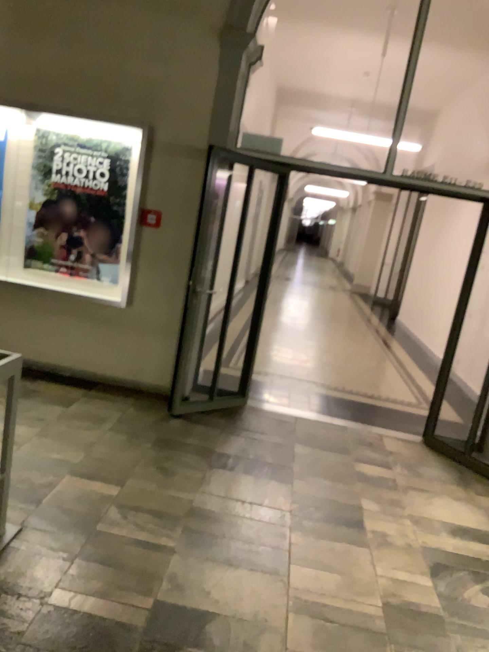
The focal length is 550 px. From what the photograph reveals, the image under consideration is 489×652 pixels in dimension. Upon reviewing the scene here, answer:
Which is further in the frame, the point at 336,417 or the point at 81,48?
the point at 336,417

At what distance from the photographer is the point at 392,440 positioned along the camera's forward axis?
4.64 metres

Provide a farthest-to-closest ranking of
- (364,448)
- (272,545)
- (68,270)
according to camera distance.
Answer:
(68,270), (364,448), (272,545)

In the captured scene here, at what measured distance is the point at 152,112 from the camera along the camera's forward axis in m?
4.41

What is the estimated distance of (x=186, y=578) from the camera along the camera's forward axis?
2523 mm

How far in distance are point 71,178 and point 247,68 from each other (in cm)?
169

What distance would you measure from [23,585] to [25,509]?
0.55m

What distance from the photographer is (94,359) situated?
4.82m

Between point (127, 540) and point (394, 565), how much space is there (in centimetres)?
141

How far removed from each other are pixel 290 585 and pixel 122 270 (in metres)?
2.86

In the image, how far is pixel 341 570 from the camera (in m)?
2.78

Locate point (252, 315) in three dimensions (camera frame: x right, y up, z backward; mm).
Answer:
(76, 27, -4852)

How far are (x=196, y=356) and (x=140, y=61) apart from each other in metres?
2.40

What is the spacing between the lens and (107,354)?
189 inches

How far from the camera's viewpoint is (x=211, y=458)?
379cm

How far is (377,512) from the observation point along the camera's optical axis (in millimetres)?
3432

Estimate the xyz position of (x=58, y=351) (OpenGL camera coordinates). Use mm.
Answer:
(-1640, -289, -4852)

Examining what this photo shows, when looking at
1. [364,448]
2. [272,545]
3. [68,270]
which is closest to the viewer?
[272,545]

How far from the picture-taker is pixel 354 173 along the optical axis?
14.7 feet

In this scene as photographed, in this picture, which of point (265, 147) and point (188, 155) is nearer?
point (188, 155)

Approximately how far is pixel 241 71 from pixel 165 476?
10.2 feet

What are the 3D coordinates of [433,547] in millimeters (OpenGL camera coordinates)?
(1090, -1316, -3150)
